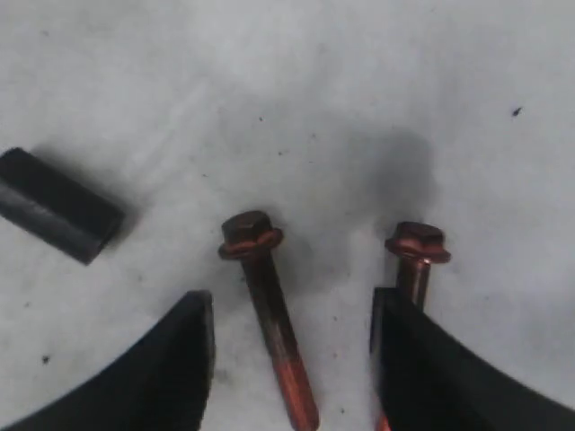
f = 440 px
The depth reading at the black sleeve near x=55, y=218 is 12.3 cm.
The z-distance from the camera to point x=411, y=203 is 16.0 cm.
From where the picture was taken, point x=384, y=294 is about 10.9 cm away.
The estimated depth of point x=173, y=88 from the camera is 14.2 cm.
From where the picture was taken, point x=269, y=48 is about 14.8 cm away.
